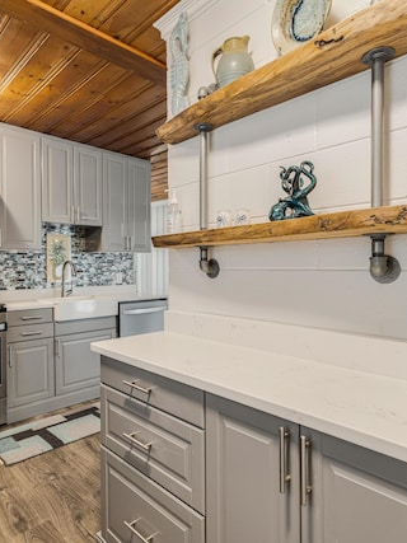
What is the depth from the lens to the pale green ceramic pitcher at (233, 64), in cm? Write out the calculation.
Edge pixels: (231, 36), (231, 82)
Actual size across the view ≈ 18.8 cm
Size in pixels = 82 − 36 = 46 px
Focal length ≈ 360 px
Depth = focal length × actual size ÷ size in pixels = 360 × 18.8 ÷ 46 = 147.1 cm
